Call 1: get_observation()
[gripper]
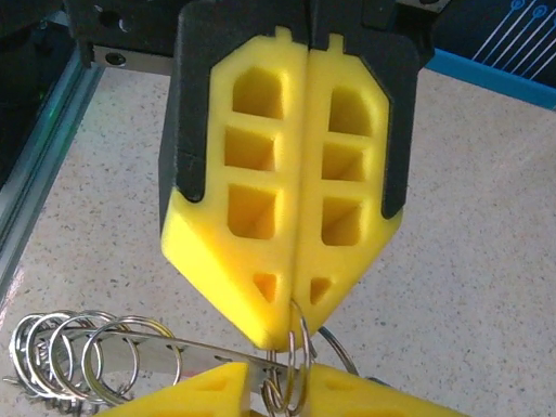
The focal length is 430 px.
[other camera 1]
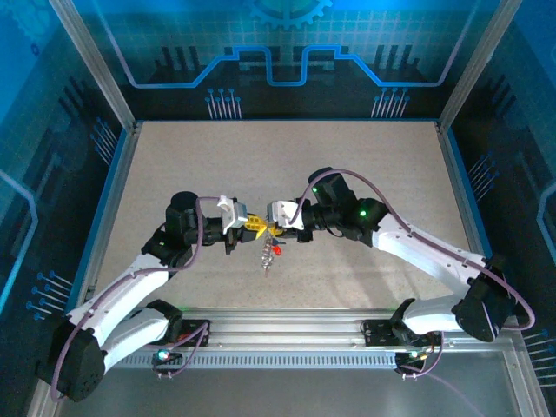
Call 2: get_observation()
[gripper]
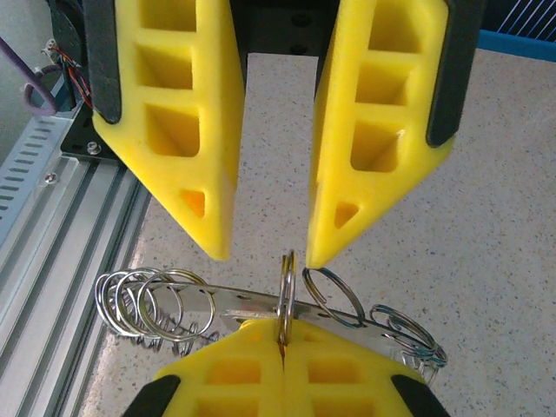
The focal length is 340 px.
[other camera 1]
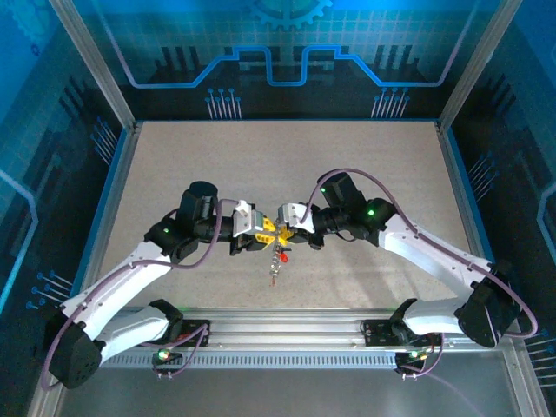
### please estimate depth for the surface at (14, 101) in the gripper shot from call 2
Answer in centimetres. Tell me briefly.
38.4 cm or so.

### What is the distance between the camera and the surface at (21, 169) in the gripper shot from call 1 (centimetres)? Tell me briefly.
Approximately 34.3 cm.

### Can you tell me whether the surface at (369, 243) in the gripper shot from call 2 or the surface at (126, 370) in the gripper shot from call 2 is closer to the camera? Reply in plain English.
Closer: the surface at (126, 370) in the gripper shot from call 2

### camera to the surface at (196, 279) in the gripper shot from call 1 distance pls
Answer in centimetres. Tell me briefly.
9.2 cm from the camera.

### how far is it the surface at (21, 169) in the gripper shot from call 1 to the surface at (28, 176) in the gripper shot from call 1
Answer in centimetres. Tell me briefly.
roughly 0.8 cm

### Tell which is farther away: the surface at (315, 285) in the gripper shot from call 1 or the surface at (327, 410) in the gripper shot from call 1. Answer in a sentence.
The surface at (315, 285) in the gripper shot from call 1 is the farther one.

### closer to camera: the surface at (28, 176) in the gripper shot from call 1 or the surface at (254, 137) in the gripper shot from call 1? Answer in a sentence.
That's the surface at (254, 137) in the gripper shot from call 1.

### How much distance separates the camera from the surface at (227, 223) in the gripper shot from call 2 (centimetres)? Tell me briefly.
Roughly 8.1 cm.

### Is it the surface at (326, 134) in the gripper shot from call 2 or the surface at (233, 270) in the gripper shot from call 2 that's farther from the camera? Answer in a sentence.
The surface at (233, 270) in the gripper shot from call 2 is the more distant one.

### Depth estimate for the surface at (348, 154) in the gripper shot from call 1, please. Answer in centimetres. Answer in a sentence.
It's 9.3 cm away.

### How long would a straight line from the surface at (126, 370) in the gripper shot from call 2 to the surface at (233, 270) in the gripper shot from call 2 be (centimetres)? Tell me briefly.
11.7 cm

